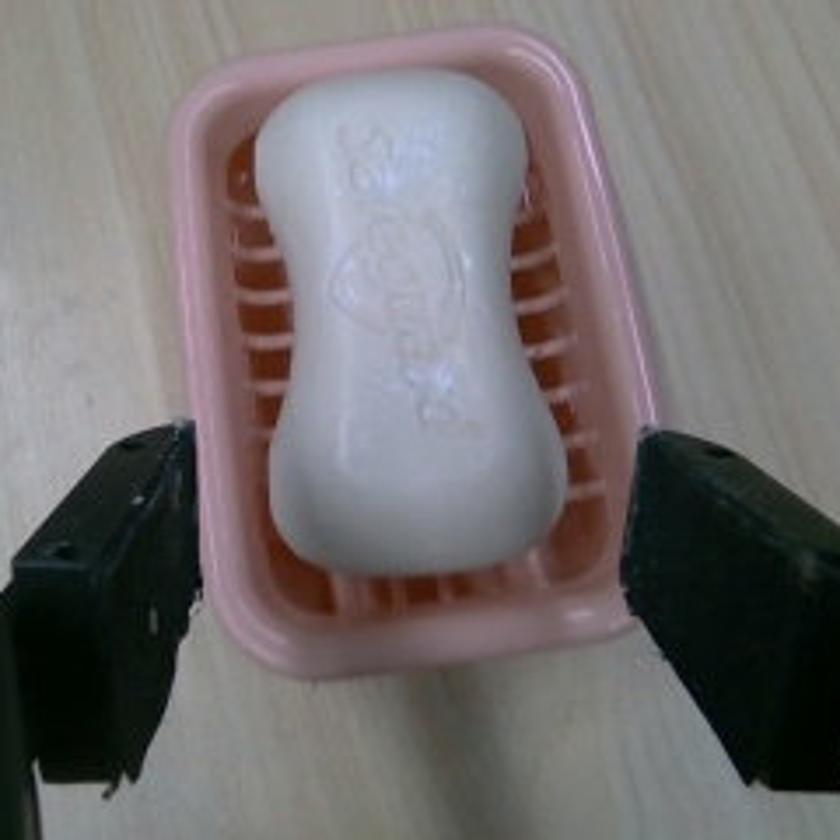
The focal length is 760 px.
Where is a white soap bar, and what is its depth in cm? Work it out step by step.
Pixel: (407, 330)
Opposite edges: (400, 71), (422, 574)
Span in the image = √((422 - 400)² + (574 - 71)²) = 503 px
Actual span ≈ 8.8 cm
Distance from the camera = focal length · actual span / span in the image = 760 · 8.8 / 503 = 13.3 cm
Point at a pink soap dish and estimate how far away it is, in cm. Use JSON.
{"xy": [404, 635], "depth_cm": 12.9}
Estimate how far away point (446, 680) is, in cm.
15.9
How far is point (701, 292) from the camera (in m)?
0.175
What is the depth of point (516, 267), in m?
0.158
